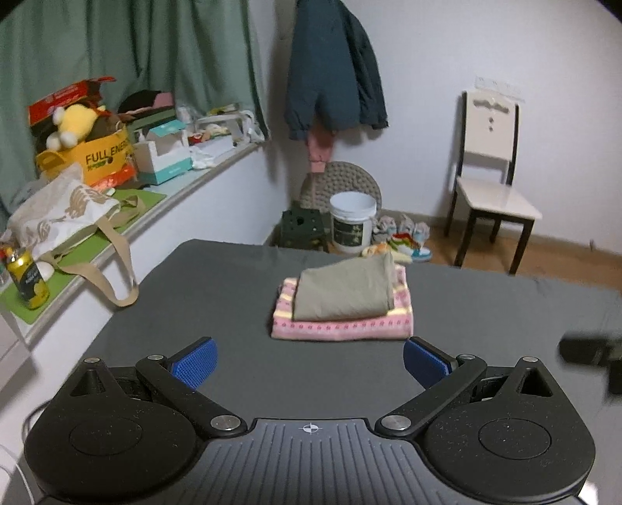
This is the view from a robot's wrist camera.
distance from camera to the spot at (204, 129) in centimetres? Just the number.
106.7

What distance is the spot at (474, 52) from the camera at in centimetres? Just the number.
108.5

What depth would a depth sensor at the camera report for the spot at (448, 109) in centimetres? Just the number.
134.8

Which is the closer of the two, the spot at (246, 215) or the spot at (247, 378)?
spot at (247, 378)

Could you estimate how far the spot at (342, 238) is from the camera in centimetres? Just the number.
155.2

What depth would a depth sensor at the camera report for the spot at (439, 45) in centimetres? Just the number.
113.3

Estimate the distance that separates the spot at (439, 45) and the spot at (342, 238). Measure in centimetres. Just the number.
128.5

